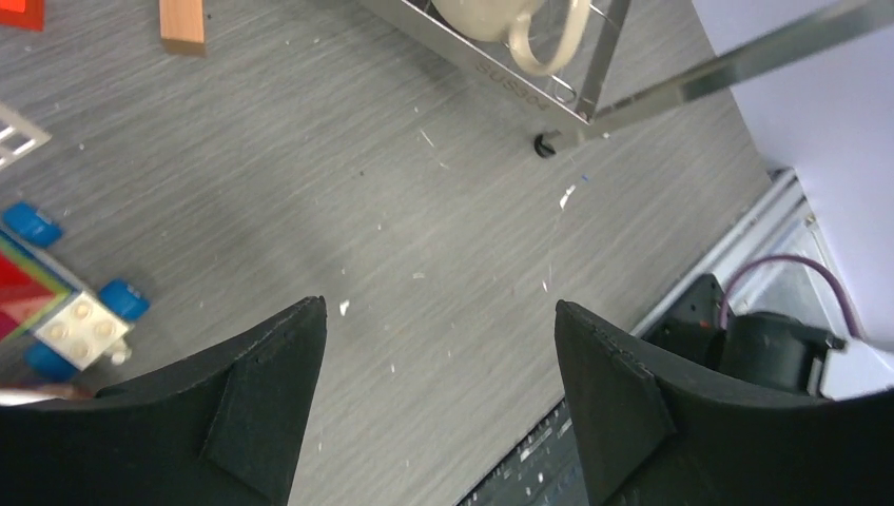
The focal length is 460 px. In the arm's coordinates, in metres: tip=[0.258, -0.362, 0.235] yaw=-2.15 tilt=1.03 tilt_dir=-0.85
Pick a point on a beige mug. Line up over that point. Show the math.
Beige mug: at (488, 20)
Spot straight below the gripper: (325, 304)
Offset right in the picture ~ 0.092 m
Offset up in the picture ~ 0.200 m
Picture right, in the arm's axes = (cos(yaw), sin(yaw)) = (cos(-2.15), sin(-2.15)) = (-0.547, -0.837)
Picture up, in the arm's axes = (-sin(yaw), cos(yaw)) = (0.837, -0.547)
Move = offset right * picture right + offset up * picture up = 0.092 * (-0.547, -0.837) + 0.200 * (0.837, -0.547) = (0.117, -0.186) m
Goal = tip + move = (0.258, -0.362) + (0.117, -0.186) = (0.375, -0.548) m
Distance to move = sqrt(0.117**2 + (-0.186)**2) = 0.220 m
Lined up already (within 0.02 m)? 0.220 >= 0.02, so no
